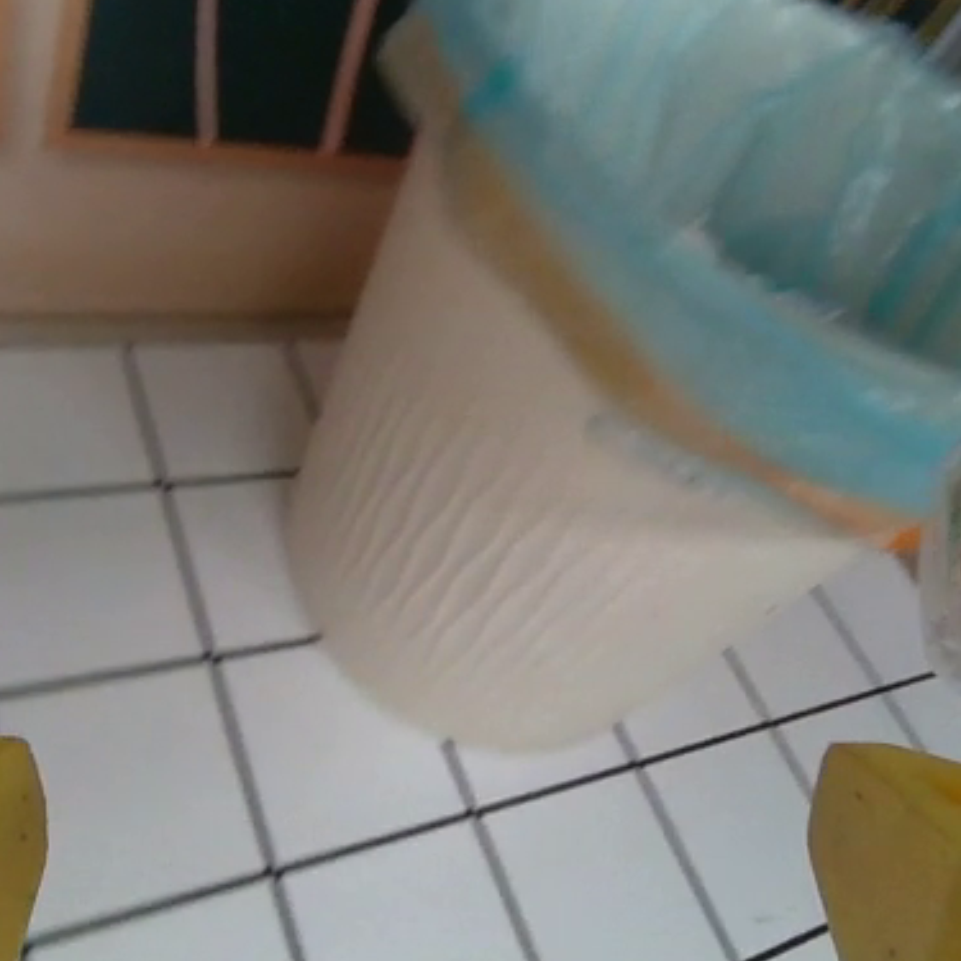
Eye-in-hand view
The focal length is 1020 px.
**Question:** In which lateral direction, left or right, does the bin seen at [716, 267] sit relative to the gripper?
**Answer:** right

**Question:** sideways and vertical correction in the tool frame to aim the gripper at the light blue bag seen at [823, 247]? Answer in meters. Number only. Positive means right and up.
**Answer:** +0.190, -0.066

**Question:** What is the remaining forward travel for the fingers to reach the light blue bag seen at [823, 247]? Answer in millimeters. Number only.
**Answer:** 395

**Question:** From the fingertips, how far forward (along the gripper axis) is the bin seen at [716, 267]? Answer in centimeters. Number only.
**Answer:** 18.9

